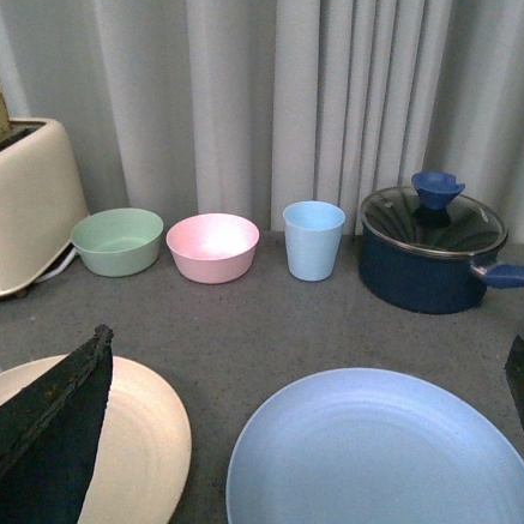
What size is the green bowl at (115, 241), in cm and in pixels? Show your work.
Physical size ~ 10.8 cm
Edges: (72, 242), (160, 242)
Size in the image = 160 - 72 = 88 px
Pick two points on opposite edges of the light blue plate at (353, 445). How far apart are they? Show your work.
Physical size ~ 21.5 cm
Edges: (235, 446), (511, 446)
Size in the image = 511 - 235 = 276 px
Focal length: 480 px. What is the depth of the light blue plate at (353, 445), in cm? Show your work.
Depth = focal length * physical size / size in the image = 480 * 21.5 / 276 = 37.4 cm
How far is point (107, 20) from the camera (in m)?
0.562
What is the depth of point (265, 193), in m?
0.716
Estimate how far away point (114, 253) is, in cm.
57.3
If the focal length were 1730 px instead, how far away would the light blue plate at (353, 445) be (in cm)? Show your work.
Depth = focal length * physical size / size in the image = 1730 * 21.5 / 276 = 134.8 cm
